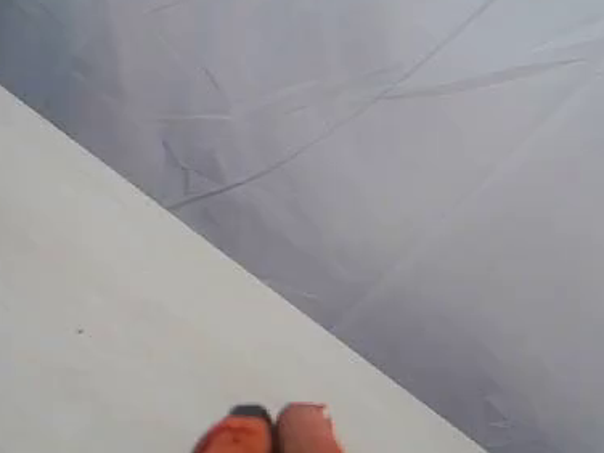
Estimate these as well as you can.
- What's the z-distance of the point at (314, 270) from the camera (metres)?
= 0.914
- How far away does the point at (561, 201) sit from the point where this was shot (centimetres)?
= 86.8
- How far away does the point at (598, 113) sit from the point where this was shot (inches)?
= 32.3
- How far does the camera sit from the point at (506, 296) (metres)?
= 0.927
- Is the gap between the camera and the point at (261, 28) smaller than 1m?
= Yes
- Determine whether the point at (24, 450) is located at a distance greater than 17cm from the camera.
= Yes
